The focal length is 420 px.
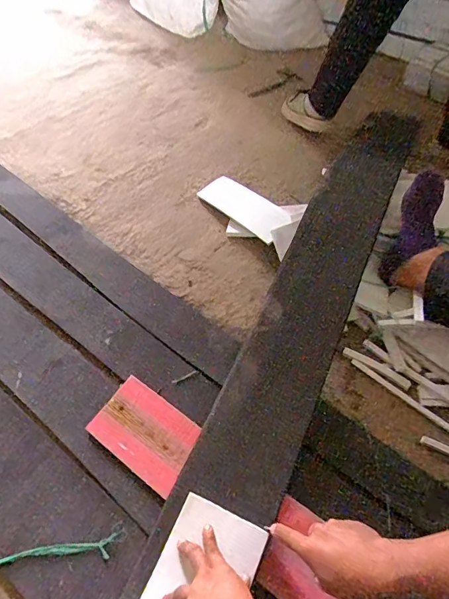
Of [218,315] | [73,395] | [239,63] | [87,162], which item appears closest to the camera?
[73,395]

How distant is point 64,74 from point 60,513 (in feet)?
5.102

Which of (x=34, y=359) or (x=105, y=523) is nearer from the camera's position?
(x=105, y=523)

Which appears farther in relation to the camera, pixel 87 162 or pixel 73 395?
pixel 87 162

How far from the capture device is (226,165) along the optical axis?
4.141 feet

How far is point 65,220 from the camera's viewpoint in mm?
1070

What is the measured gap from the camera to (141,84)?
4.994ft

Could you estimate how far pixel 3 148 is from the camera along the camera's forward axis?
125.5 cm

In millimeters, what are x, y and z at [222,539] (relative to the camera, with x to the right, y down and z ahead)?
(-3, 362, 630)

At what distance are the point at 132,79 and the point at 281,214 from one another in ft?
3.167

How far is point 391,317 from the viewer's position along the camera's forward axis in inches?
32.29

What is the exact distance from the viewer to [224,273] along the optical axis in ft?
3.182

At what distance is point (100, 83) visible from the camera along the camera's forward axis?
1.538 metres

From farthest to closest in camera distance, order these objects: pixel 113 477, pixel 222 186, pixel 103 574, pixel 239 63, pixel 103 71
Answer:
pixel 239 63, pixel 103 71, pixel 222 186, pixel 113 477, pixel 103 574

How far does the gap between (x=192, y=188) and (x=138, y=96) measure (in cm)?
56.4

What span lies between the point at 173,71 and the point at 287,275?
1.099 meters

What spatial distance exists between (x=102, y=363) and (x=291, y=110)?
0.954 metres

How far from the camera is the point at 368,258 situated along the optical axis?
0.863 metres

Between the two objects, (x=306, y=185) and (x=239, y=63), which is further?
(x=239, y=63)

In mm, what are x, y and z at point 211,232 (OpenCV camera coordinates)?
(-32, -166, 1039)

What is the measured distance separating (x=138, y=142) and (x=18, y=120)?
1.398ft

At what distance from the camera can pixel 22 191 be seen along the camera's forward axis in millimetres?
1104

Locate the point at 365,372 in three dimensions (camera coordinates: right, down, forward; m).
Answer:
(0.276, 0.143, 0.812)
